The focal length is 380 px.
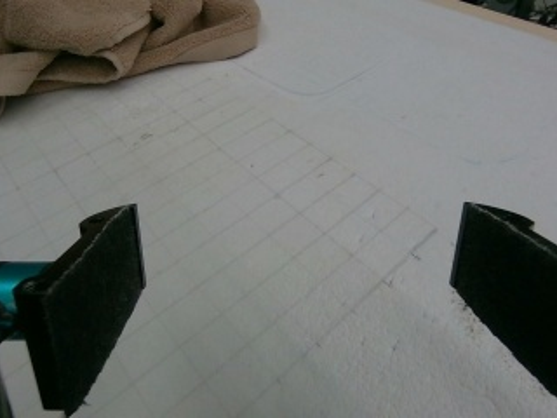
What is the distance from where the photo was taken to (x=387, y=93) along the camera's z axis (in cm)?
29.6

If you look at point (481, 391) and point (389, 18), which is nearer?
point (481, 391)

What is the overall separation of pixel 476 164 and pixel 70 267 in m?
0.24

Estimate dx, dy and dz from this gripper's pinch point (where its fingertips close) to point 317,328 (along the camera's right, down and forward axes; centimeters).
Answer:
(1.5, 4.7, 5.9)

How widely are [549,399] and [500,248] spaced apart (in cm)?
11.1

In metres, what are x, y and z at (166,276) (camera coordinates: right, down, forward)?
(-0.057, 0.034, 0.189)

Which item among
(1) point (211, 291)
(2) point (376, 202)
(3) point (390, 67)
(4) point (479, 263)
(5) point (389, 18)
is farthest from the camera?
(5) point (389, 18)

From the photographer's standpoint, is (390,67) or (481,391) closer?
(481,391)

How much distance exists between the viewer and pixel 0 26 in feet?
0.92

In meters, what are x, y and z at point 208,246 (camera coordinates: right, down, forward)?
(-0.038, 0.020, 0.201)

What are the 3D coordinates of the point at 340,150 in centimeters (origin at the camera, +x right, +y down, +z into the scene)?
(4.0, -3.8, 25.2)

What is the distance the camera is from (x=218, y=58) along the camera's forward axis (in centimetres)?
33.1

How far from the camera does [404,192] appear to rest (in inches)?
8.98

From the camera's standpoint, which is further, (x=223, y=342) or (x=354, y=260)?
(x=354, y=260)

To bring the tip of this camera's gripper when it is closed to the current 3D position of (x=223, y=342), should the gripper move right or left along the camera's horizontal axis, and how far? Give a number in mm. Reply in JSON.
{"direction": "left", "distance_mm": 27}

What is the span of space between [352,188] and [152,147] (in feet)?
0.45

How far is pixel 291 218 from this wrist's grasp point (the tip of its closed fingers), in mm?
101

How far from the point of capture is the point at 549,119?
0.28 meters

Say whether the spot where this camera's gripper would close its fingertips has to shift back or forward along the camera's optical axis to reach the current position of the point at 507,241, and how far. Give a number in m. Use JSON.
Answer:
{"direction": "back", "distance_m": 0.029}

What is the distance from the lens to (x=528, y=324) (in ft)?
0.26

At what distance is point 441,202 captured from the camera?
0.22m

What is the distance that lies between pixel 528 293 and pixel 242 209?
0.514 feet

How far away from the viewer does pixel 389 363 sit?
16.2 centimetres

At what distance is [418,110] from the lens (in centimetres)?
28.2

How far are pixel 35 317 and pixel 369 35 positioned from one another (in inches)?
14.69

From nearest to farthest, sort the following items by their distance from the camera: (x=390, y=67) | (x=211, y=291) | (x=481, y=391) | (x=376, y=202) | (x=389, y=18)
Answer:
(x=481, y=391) → (x=211, y=291) → (x=376, y=202) → (x=390, y=67) → (x=389, y=18)

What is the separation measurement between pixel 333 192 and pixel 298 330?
8.9 cm
